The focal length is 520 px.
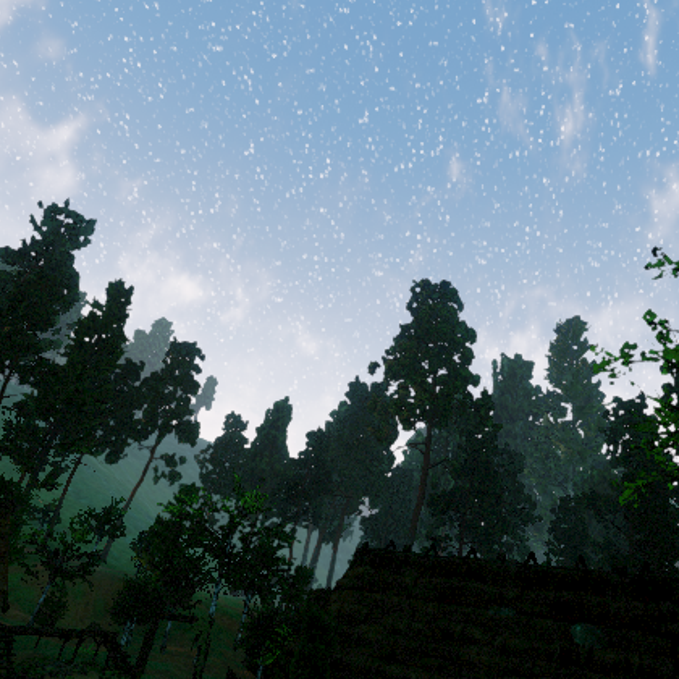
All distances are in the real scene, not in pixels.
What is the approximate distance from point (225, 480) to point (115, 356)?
24.1m

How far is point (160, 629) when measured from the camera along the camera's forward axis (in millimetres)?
54121

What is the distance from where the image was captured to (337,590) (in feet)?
68.5

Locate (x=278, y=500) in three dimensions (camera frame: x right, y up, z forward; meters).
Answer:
(-8.33, -22.74, 75.71)

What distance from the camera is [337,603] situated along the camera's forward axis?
19.8m

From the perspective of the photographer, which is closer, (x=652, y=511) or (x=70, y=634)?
(x=70, y=634)

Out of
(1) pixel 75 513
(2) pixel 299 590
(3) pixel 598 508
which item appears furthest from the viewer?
(1) pixel 75 513

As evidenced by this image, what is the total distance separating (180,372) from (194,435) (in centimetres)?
951

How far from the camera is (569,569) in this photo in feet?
57.6

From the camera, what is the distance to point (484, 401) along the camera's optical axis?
3041 inches

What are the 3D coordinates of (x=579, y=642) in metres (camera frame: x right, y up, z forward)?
(6.86, -8.58, 14.65)

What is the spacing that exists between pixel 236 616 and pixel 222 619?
2.41 meters

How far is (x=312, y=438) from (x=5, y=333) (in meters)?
40.8

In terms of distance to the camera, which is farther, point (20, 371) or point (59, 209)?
point (59, 209)

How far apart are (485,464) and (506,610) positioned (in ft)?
185

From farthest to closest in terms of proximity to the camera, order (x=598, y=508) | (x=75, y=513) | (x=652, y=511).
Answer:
(x=75, y=513) → (x=598, y=508) → (x=652, y=511)

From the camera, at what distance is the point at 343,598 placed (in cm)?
2005

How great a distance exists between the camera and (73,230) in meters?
75.1

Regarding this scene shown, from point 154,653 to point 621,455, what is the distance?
5818 cm

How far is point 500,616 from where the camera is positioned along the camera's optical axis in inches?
654

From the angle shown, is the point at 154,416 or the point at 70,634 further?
the point at 154,416

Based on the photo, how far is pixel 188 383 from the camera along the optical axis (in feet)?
250

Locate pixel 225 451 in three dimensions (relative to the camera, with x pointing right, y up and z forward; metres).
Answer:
(-16.52, -16.42, 78.78)
